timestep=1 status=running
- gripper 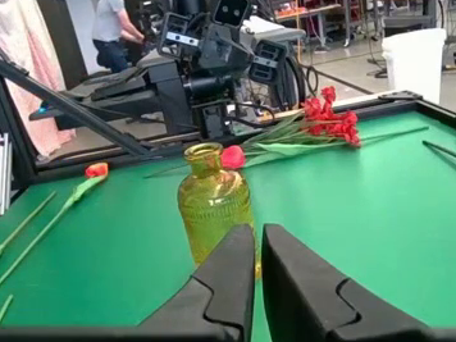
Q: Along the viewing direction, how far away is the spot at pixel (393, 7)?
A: Measured from the camera, the spot at pixel (393, 7) is 536.7 centimeters away.
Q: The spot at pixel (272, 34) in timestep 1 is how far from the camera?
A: The range from the camera to the spot at pixel (272, 34) in timestep 1 is 116.8 centimeters.
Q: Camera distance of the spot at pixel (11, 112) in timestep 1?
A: Along the camera's viewing axis, the spot at pixel (11, 112) in timestep 1 is 72.0 centimeters out.
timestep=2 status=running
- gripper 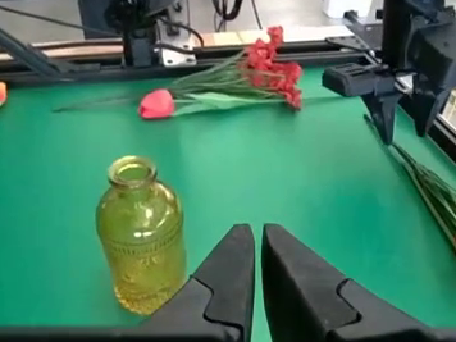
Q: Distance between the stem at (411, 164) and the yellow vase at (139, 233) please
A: Measured in 3D, the distance from the stem at (411, 164) to the yellow vase at (139, 233) is 34.9 centimeters.
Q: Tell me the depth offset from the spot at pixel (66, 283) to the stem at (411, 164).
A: Along the optical axis, the stem at (411, 164) is offset behind the spot at pixel (66, 283) by 13.3 centimeters.
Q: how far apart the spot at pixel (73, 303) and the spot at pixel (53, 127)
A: The spot at pixel (73, 303) and the spot at pixel (53, 127) are 28.8 centimeters apart.
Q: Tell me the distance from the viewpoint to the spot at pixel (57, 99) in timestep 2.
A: The estimated depth of the spot at pixel (57, 99) in timestep 2 from the camera is 60.8 centimeters.
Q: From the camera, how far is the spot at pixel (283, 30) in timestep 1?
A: The distance from the camera to the spot at pixel (283, 30) in timestep 1 is 121.8 centimeters.
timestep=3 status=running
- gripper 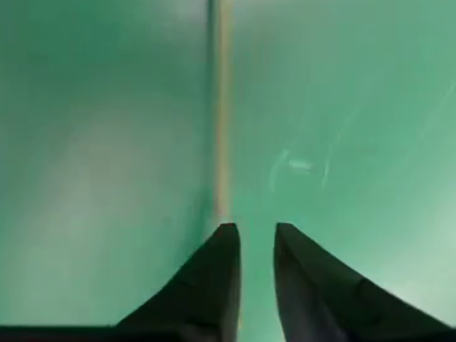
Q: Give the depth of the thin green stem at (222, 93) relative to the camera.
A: The thin green stem at (222, 93) appears at a camera distance of 14.9 centimeters.
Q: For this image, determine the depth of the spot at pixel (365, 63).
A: The camera sees the spot at pixel (365, 63) at a depth of 15.8 centimeters.
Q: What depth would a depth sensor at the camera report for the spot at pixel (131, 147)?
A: The distance between the camera and the spot at pixel (131, 147) comes out to 15.0 centimeters.
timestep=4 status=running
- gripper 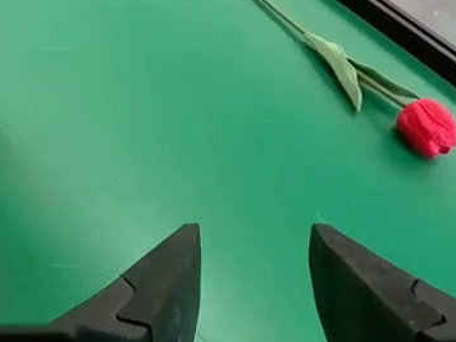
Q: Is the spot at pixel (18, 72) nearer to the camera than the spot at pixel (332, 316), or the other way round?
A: Between the spot at pixel (332, 316) and the spot at pixel (18, 72), the one more in the foreground is the spot at pixel (332, 316).
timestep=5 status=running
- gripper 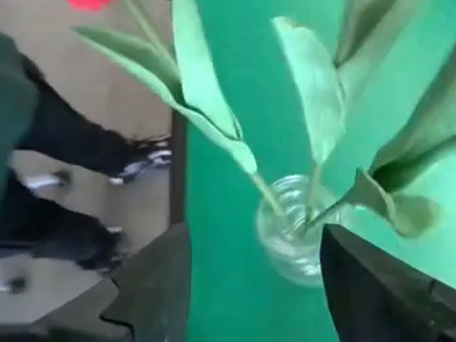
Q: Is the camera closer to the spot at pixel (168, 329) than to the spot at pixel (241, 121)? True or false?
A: true
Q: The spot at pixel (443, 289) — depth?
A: In camera coordinates, the spot at pixel (443, 289) has a depth of 7.0 centimeters.
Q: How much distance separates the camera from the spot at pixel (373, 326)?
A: The distance between the camera and the spot at pixel (373, 326) comes out to 7.7 centimeters.
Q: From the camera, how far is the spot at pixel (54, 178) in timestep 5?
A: The depth at the spot at pixel (54, 178) in timestep 5 is 141.6 centimeters.
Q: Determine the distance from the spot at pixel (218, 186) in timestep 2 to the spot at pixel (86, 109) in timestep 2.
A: The spot at pixel (218, 186) in timestep 2 and the spot at pixel (86, 109) in timestep 2 are 25.0 centimeters apart.
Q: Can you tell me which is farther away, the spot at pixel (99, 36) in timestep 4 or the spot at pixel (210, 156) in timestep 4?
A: Between the spot at pixel (99, 36) in timestep 4 and the spot at pixel (210, 156) in timestep 4, the greater distance from the camera belongs to the spot at pixel (99, 36) in timestep 4.
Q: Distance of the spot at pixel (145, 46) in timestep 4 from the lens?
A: The distance from the camera to the spot at pixel (145, 46) in timestep 4 is 35.1 centimeters.
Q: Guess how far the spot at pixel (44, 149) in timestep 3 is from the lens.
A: Looking through the camera, the spot at pixel (44, 149) in timestep 3 is about 14.2 centimeters away.
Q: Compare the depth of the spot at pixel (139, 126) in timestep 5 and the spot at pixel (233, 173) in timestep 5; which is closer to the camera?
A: Between the spot at pixel (233, 173) in timestep 5 and the spot at pixel (139, 126) in timestep 5, the nearer to the camera turns out to be the spot at pixel (233, 173) in timestep 5.
